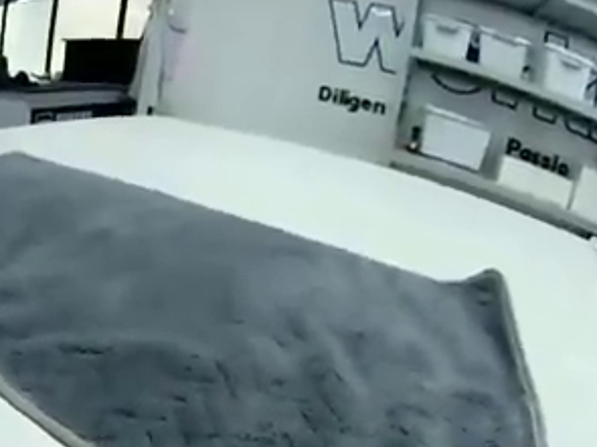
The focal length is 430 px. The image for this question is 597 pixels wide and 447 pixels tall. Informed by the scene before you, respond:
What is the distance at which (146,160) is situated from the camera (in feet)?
2.254

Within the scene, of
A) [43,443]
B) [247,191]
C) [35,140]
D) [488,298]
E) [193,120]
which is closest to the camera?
[43,443]

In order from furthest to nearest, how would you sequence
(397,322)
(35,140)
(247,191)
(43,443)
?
1. (35,140)
2. (247,191)
3. (397,322)
4. (43,443)

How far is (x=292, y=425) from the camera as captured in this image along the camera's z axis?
189mm

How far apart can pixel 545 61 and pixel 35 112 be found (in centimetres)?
284.0

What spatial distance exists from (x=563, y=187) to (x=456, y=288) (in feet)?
7.207

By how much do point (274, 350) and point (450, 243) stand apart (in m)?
0.413

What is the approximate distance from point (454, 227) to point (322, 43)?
2.387 metres

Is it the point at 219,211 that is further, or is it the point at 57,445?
the point at 219,211

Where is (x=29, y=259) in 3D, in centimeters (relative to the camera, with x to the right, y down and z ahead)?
(-20.1, 2.4, 27.7)

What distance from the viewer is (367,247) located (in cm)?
48.4

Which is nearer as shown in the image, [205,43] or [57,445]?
[57,445]

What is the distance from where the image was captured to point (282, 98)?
2900mm

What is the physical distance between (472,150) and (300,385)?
2.349 metres

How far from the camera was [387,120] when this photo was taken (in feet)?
9.066

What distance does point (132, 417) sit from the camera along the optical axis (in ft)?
0.558

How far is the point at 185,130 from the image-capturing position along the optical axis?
1.143m

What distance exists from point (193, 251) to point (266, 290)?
0.080 metres

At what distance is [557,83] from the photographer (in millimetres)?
1850

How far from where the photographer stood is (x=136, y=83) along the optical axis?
2681mm

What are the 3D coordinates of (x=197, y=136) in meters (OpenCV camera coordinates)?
(-0.250, -0.224, 1.057)

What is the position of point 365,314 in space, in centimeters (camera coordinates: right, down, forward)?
(5.1, 6.7, 31.6)

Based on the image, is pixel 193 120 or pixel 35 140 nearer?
pixel 35 140
